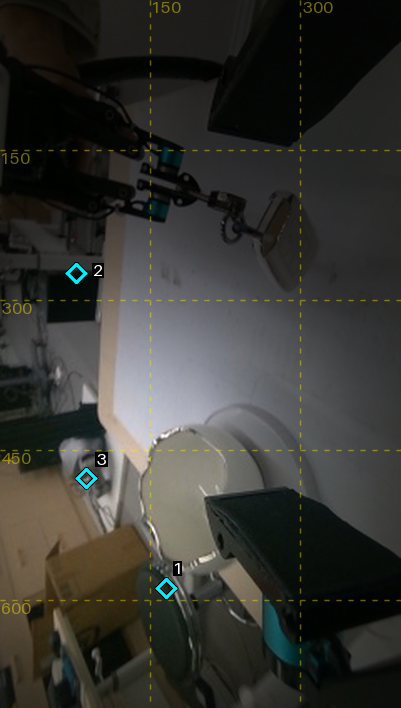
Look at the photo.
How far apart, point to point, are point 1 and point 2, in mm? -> about 1695 mm
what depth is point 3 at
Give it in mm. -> about 2492 mm
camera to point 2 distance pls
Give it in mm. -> about 2112 mm
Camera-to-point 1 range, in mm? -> about 1031 mm
